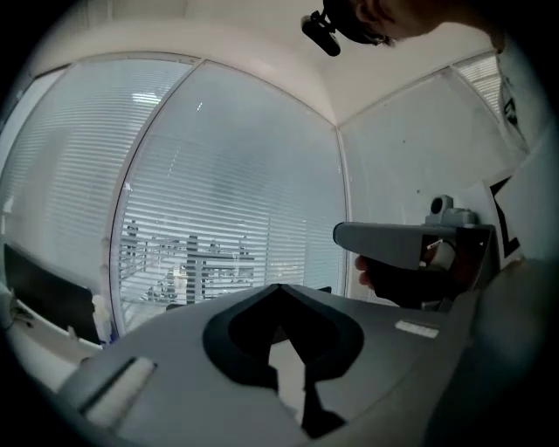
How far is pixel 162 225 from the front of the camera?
362 mm

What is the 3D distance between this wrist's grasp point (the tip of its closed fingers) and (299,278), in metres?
0.568

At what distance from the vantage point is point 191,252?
0.405 m

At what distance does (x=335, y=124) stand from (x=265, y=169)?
100.7 cm

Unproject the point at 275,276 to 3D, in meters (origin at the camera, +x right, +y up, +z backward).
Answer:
(-0.017, -0.243, -0.559)

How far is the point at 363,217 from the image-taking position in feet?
2.596

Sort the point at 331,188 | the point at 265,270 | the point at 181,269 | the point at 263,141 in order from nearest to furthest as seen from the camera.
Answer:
the point at 181,269
the point at 265,270
the point at 263,141
the point at 331,188

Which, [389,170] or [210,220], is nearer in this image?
[210,220]

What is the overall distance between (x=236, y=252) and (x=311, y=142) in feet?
2.886

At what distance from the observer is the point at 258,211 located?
0.567 m

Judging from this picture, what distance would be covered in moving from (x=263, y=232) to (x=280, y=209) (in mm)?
148

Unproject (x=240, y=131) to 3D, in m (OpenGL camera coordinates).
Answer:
(-0.196, 0.457, -0.575)

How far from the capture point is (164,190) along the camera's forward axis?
1.235 ft

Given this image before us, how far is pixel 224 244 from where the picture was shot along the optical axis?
18.49 inches

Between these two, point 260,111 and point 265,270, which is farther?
point 260,111

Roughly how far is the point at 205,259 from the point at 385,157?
114.2 centimetres

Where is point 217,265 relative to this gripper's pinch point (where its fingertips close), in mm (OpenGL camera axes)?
(-234, -109, -335)

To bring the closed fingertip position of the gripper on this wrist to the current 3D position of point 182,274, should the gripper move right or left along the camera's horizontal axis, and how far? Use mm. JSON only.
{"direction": "left", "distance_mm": 339}

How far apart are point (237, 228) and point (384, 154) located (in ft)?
3.286

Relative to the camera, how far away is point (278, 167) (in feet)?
2.168

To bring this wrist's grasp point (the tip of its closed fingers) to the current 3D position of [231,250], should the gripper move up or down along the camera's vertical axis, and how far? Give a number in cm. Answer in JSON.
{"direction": "down", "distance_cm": 5.5}

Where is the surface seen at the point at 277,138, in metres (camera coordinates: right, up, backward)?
(-0.013, 0.487, -0.693)

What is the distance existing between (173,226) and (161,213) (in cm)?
6.4

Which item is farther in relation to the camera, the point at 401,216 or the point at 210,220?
the point at 401,216

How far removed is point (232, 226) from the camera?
497 mm

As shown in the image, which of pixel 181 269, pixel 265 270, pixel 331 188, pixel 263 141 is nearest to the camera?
pixel 181 269

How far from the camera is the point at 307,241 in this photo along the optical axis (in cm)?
68.7
